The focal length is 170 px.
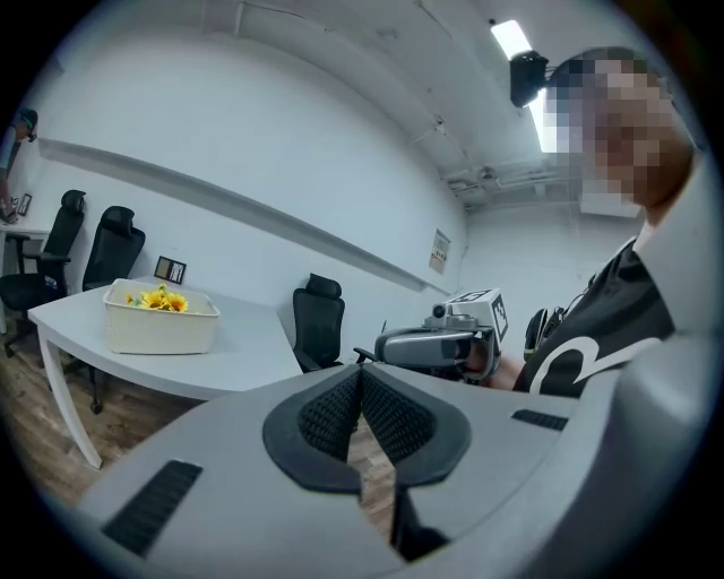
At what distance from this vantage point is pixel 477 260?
2303 mm

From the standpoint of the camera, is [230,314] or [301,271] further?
[301,271]

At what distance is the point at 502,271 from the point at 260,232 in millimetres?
2864

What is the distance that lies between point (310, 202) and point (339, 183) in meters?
0.32

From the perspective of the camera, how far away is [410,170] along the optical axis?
1686mm

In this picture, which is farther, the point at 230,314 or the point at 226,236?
the point at 226,236

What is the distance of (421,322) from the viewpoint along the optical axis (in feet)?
7.56

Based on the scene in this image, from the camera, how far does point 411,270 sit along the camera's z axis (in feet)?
6.09

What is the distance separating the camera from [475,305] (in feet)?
0.58

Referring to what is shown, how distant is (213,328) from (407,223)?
5.995ft

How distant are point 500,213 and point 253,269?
3308 millimetres

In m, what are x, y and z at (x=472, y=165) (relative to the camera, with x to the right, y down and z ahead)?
(1.420, -1.519, 1.671)

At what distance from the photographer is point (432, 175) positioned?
1.92 metres

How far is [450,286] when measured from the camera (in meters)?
2.40

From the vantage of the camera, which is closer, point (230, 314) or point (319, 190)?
point (230, 314)

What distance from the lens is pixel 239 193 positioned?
895 millimetres

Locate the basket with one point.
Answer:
(160, 327)

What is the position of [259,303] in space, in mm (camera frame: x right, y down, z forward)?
(-782, 146, 1206)
